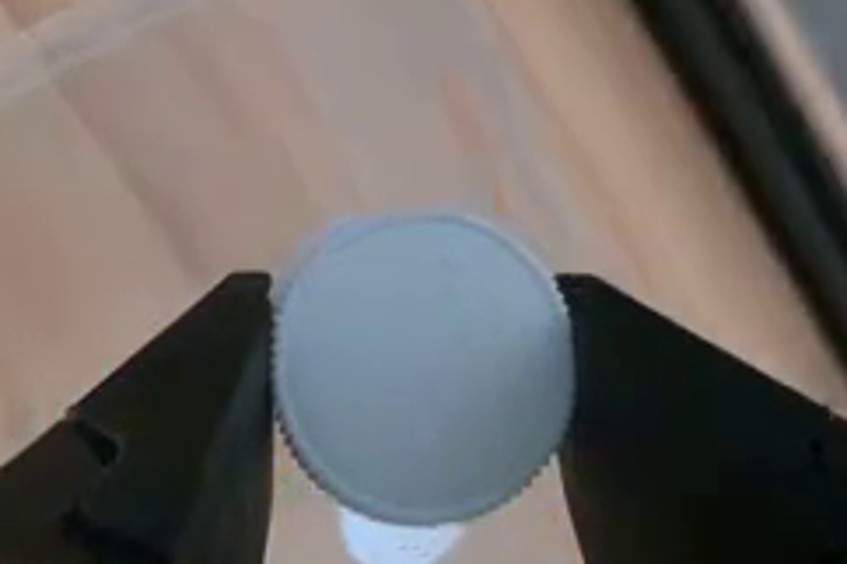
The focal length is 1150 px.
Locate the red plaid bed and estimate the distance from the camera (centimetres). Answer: Can't see any red plaid bed.
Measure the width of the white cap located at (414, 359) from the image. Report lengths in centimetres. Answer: 2.6 centimeters.
